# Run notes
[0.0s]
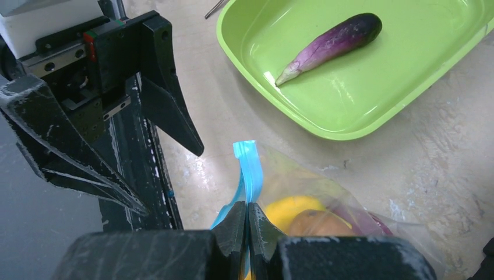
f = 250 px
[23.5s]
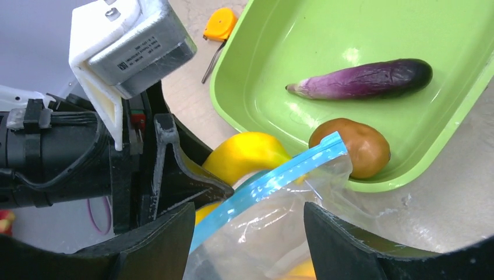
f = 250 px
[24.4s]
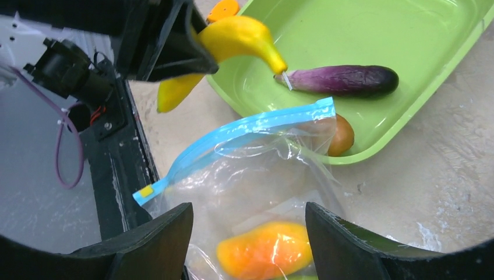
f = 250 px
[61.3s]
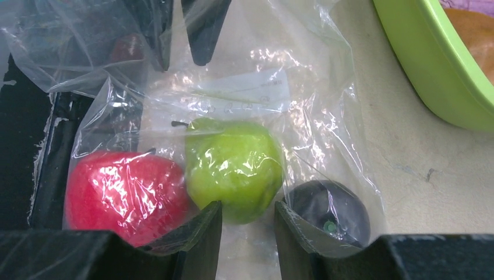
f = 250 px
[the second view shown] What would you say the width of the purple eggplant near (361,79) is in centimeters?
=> 3.9 centimeters
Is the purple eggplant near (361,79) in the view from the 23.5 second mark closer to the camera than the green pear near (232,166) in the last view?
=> no
